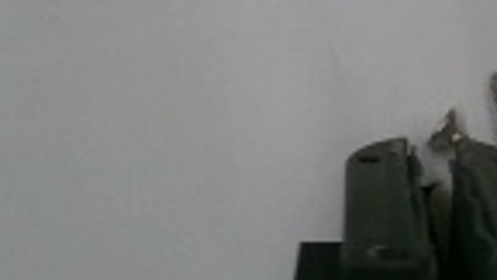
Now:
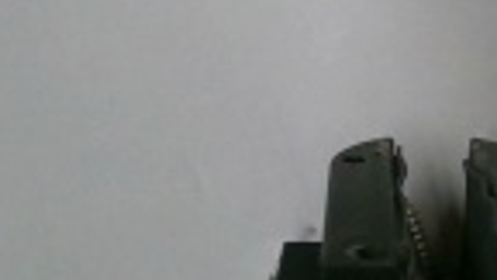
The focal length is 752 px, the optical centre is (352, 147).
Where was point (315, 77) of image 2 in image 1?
out of view
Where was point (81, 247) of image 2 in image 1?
[214, 115]
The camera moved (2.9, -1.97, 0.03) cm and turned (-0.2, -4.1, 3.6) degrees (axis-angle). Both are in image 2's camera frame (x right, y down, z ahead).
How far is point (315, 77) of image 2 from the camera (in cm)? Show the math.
In image 1: out of view, so can't triangulate
Depth by eye ≈ 11.8 cm
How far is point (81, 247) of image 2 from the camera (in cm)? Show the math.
In image 1: (214, 115)
Lens distortion: small
Without the rotation = (214, 115) rotated by (0.2, 4.1, -3.6) degrees = (267, 120)
Parallax in x = 267 - 81 = 186 px
Pixels from centre = 267 - 352 = -85 px
Depth = (focal length * move right - pixels from centre * move ahead) / parallax = (752 * 2.9 - (-85) * 0.03) / 186 = (2180.8 - (-2.55)) / 186 = 2183.35 / 186 = 11.7 cm
